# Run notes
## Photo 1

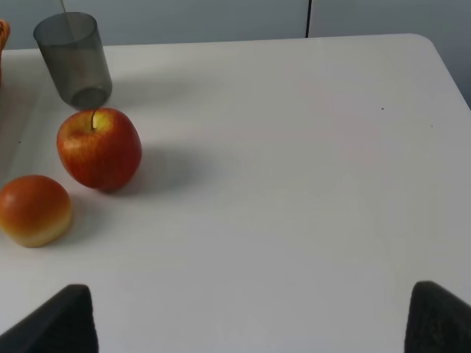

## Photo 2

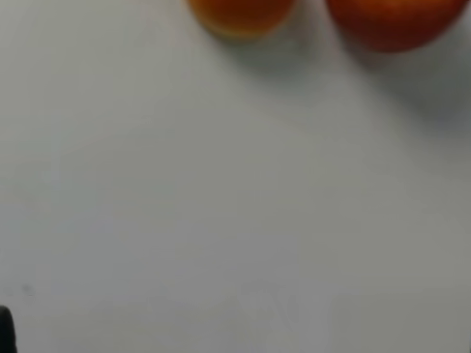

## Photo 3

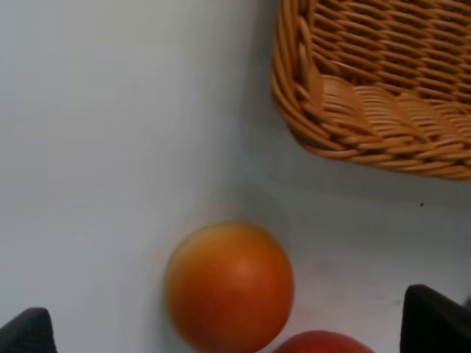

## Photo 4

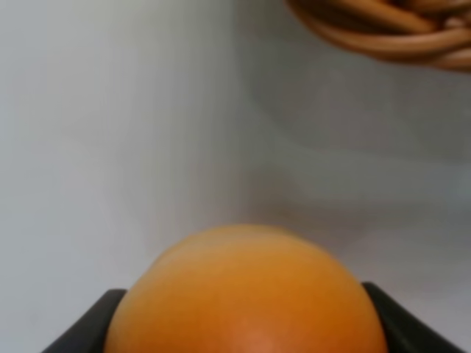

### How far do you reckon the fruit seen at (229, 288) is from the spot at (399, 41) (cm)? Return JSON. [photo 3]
{"value_cm": 14.9}

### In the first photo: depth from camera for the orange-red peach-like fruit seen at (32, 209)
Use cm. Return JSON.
{"value_cm": 40.1}

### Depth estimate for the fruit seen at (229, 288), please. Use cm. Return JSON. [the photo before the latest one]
{"value_cm": 20.5}

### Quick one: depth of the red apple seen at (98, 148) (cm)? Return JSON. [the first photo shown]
{"value_cm": 42.8}

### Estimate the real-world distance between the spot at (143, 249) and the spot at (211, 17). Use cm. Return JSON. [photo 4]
{"value_cm": 8.0}

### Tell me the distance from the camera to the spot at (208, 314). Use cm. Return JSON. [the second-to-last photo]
{"value_cm": 20.5}

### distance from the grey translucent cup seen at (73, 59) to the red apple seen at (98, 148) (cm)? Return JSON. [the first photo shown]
{"value_cm": 14.3}

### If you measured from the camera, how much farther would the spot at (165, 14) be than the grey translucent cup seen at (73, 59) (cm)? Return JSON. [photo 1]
{"value_cm": 22.2}

